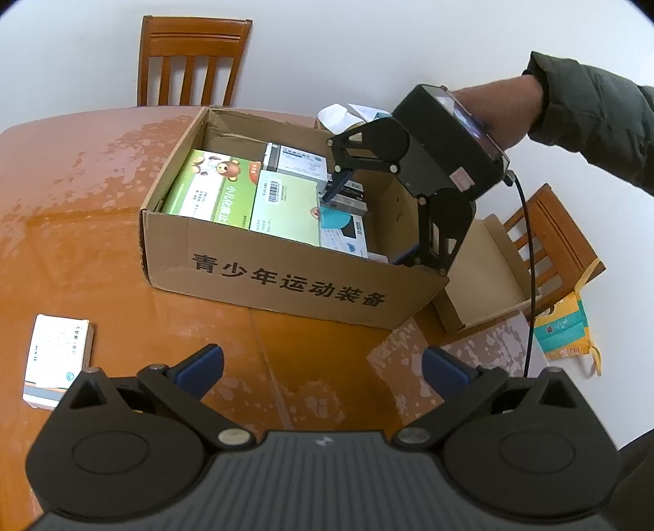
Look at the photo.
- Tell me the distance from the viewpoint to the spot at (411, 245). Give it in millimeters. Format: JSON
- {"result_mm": 344}
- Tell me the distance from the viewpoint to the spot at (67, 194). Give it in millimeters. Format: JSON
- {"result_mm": 283}
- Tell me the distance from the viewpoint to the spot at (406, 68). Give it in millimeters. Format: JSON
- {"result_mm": 1076}
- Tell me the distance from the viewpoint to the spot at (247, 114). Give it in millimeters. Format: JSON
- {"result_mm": 341}
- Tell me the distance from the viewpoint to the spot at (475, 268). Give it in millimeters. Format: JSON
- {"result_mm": 488}
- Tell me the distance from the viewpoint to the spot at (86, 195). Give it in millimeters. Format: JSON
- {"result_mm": 295}
